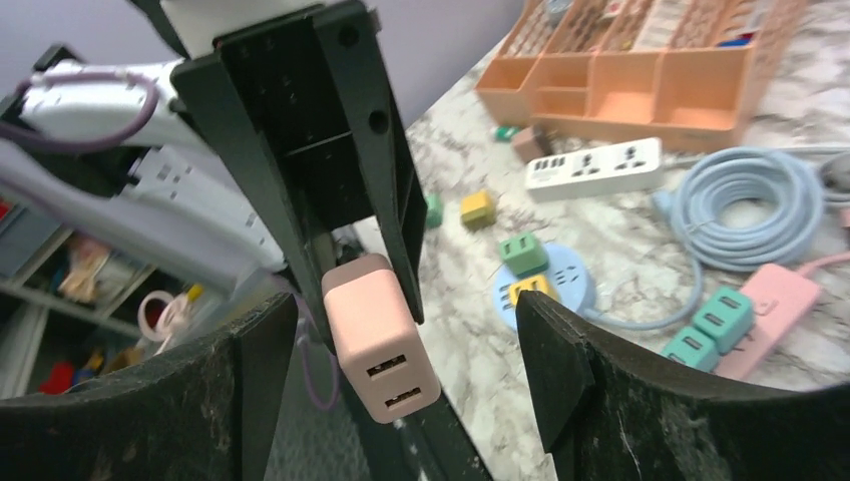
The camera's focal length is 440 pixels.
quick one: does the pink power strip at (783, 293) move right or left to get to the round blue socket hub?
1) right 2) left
2)
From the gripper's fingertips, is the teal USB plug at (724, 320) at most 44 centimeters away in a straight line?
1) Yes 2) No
1)
